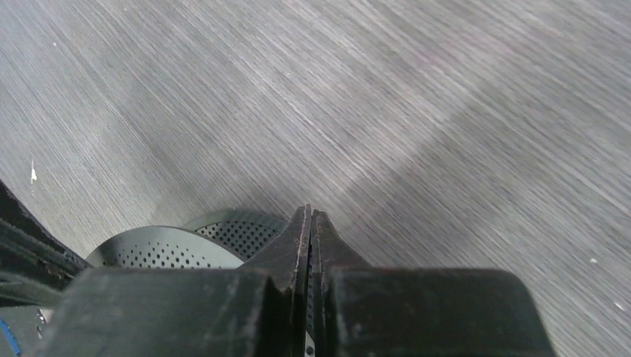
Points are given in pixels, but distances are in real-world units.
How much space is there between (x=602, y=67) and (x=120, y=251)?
25.0 cm

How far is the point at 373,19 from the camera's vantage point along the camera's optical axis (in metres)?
0.179

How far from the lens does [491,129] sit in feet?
0.523

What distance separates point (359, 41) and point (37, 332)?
412 millimetres

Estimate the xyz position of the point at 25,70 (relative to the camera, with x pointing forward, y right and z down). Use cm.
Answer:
(30.9, -28.3, -10.6)

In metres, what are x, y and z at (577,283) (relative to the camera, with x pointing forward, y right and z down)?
(0.149, 0.122, 0.049)

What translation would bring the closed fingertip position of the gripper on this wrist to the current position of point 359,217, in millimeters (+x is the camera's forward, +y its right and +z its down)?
(39, 27, 5)

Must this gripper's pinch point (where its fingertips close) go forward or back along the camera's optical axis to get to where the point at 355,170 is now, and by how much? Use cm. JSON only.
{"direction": "forward", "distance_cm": 3.8}

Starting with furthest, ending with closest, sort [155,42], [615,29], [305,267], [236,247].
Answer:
[155,42] → [236,247] → [615,29] → [305,267]

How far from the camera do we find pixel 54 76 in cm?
29.2

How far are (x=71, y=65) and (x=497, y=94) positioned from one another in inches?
13.24

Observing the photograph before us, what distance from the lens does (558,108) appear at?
148 mm

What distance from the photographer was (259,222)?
0.213 m

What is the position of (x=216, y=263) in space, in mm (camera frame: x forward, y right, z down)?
(151, -47, 39)

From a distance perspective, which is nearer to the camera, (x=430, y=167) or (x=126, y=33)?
(x=430, y=167)

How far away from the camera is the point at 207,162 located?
0.229m

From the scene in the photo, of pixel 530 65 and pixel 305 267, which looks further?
pixel 530 65

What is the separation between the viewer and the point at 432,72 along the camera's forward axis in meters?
0.169

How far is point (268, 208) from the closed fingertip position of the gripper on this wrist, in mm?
68

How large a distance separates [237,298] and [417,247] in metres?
0.159

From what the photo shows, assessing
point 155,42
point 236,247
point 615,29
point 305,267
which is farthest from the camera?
point 155,42

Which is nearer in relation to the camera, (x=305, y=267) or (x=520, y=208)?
(x=305, y=267)

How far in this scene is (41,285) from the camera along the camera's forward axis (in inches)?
5.80

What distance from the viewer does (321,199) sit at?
19.7 cm

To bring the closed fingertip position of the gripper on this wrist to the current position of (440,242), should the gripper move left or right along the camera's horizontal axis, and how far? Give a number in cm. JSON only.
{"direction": "right", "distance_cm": 6.9}

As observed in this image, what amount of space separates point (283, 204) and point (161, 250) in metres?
0.076

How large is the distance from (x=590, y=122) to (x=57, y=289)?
258 mm
